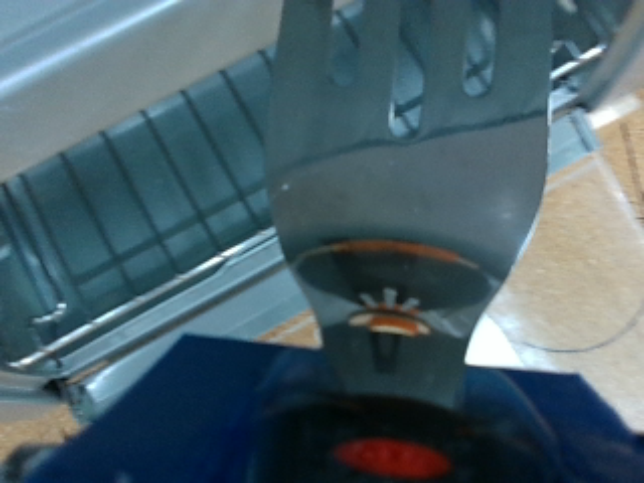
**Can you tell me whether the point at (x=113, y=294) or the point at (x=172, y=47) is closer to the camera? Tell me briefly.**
The point at (x=172, y=47), by the look of it.

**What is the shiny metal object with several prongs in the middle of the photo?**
It is a fork.

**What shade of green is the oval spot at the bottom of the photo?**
The oval spot isn't green; it is red.

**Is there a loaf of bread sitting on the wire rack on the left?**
No, there is no bread to be seen on the wire rack.

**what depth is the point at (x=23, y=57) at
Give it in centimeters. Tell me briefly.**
13.3 cm.

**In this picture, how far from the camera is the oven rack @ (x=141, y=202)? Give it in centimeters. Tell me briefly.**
Approximately 24.1 cm.

